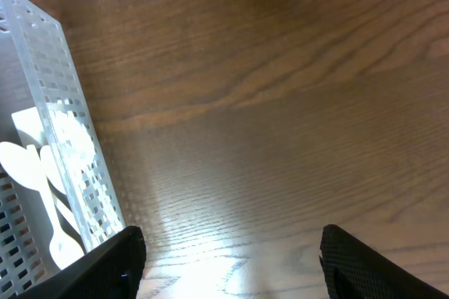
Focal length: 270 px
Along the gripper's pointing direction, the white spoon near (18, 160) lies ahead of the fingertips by 18.6 cm.
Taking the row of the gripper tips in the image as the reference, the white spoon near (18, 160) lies above it.
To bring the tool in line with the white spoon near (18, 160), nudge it left.
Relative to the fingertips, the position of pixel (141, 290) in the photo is lower.
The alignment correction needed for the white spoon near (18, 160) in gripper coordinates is 22.9 cm to the left and 6.2 cm down.
